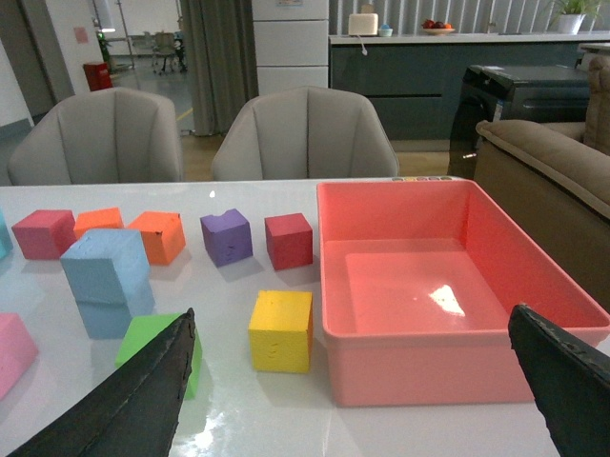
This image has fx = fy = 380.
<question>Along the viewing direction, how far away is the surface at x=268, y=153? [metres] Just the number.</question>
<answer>1.043</answer>
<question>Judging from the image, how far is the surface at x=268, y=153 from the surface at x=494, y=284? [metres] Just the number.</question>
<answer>0.705</answer>
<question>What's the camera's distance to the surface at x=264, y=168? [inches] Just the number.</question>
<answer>41.5</answer>
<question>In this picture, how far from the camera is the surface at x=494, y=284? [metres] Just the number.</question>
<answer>0.506</answer>
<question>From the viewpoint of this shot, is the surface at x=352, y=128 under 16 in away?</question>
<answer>No.</answer>
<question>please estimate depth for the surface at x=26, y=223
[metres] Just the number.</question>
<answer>0.592</answer>
